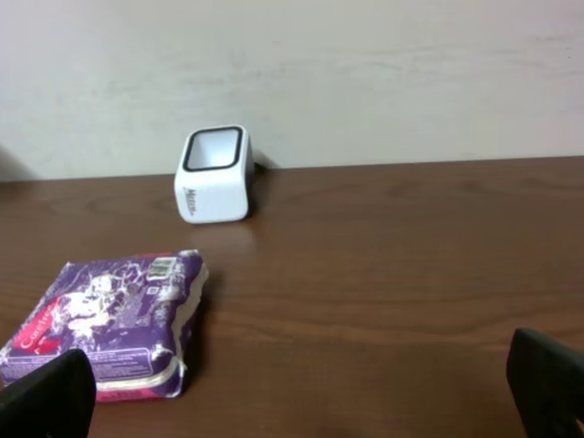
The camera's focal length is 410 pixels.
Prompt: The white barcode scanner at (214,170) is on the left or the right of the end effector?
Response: left

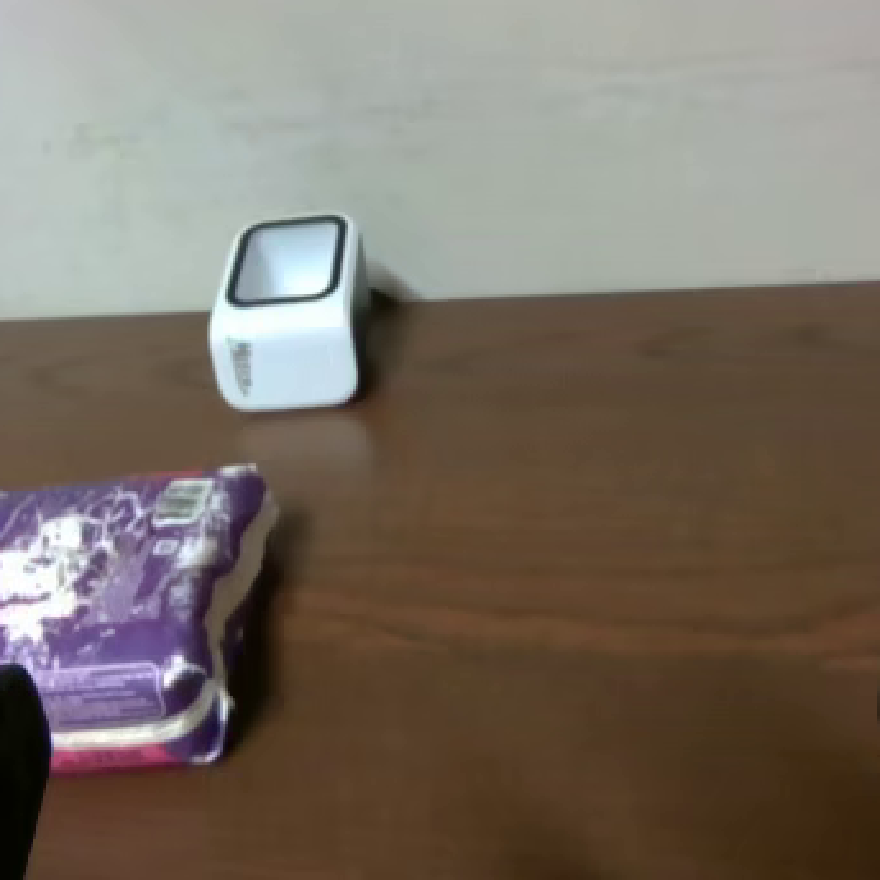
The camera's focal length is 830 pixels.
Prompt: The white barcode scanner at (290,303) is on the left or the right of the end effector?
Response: left

